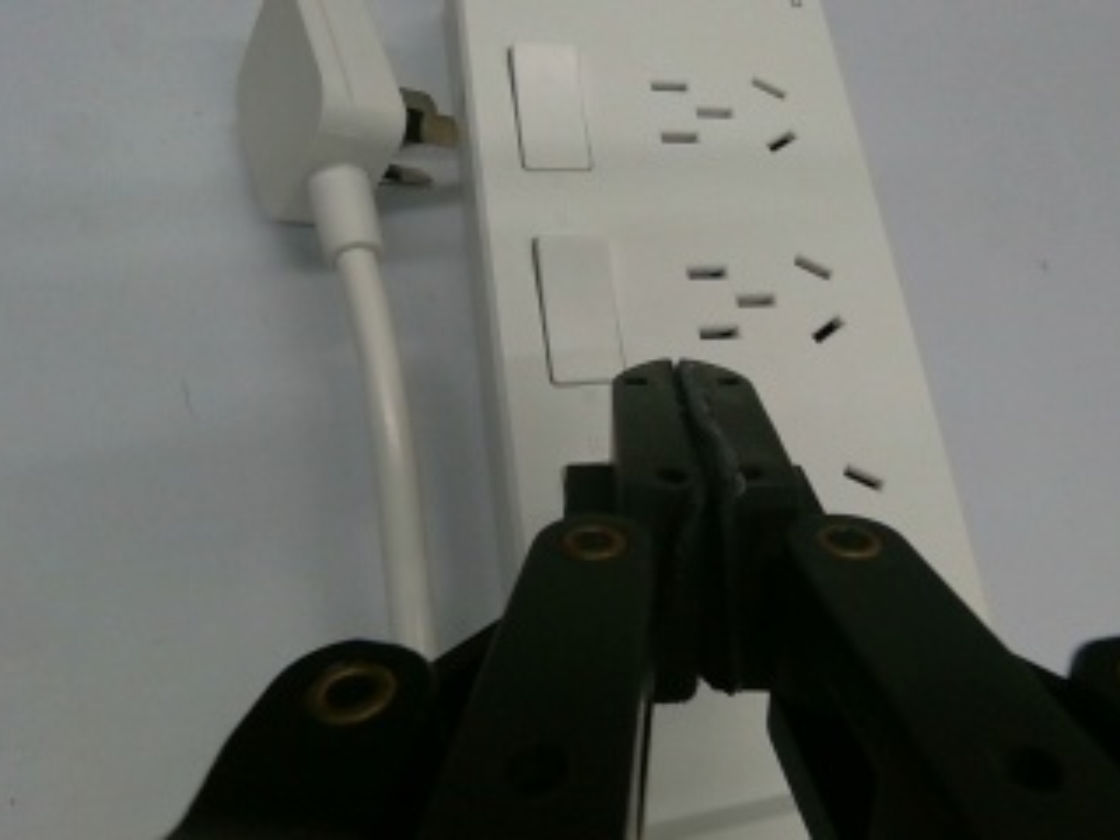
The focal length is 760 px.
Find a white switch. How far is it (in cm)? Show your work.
Pixel: (544, 61)
Opposite edges: (519, 110), (582, 103)
Size in pixels = √((582 - 519)² + (110 - 103)²) = 63 px
Real size ≈ 1.3 cm
Depth = focal length × real size / size in pixels = 760 × 1.3 / 63 = 15.7 cm
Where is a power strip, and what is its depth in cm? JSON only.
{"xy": [680, 236], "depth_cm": 15.0}
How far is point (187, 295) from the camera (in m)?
0.149
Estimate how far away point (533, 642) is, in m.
0.061
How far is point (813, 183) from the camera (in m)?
0.162
